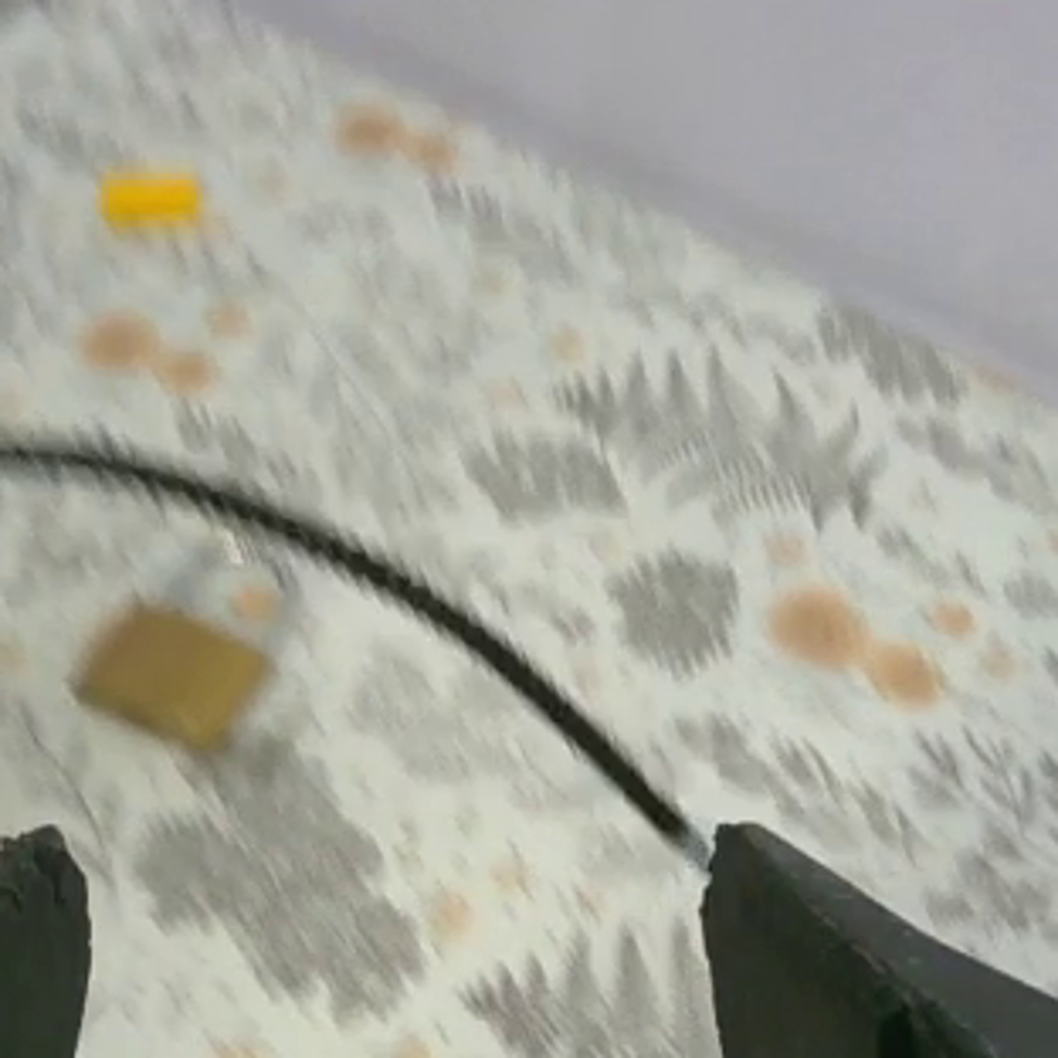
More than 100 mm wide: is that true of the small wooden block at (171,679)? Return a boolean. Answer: false
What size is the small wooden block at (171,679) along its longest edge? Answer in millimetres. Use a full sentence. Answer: The longest visible dimension of the small wooden block at (171,679) is 70 mm.
